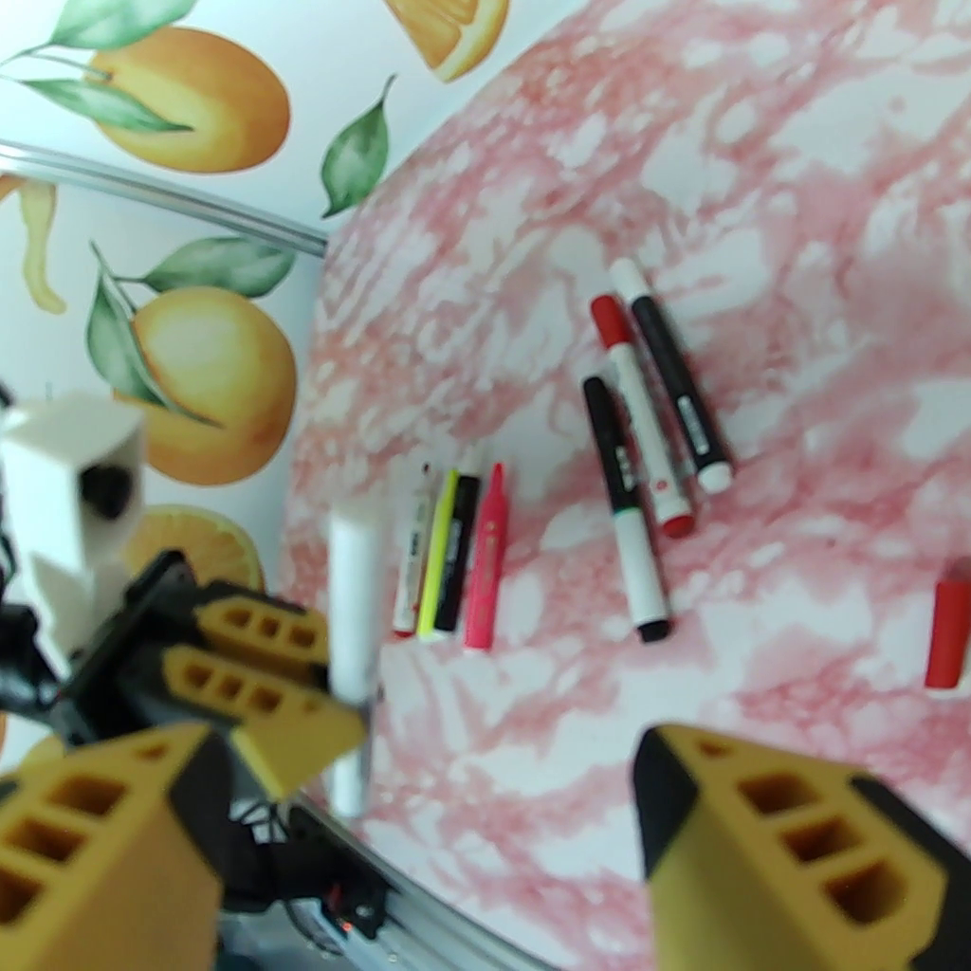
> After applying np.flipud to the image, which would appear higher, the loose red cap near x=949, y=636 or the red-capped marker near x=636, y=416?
the loose red cap
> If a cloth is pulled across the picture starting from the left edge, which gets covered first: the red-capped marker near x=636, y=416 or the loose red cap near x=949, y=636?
the red-capped marker
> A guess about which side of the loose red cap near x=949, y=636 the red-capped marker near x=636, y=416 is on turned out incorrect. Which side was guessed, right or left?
right
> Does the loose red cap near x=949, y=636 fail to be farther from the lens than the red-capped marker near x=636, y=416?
yes
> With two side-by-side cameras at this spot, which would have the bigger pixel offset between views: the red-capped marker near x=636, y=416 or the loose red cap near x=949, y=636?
the loose red cap
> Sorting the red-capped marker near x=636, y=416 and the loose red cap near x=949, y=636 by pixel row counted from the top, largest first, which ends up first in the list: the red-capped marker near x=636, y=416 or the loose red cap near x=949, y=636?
the loose red cap
